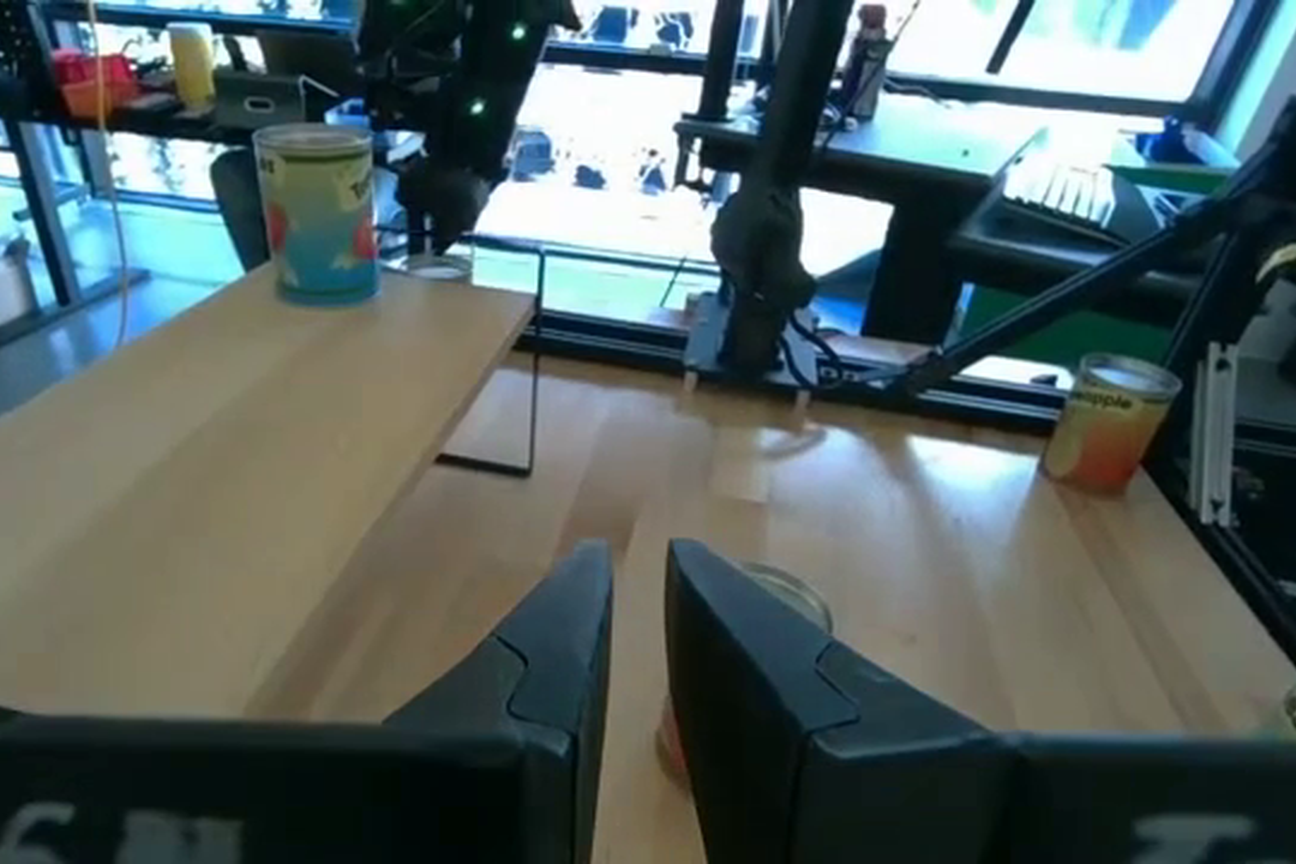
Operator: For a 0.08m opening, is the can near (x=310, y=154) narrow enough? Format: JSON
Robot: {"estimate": true}
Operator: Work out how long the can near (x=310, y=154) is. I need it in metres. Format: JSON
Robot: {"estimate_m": 0.103}
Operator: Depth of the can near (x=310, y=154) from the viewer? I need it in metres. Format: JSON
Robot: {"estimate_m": 0.433}
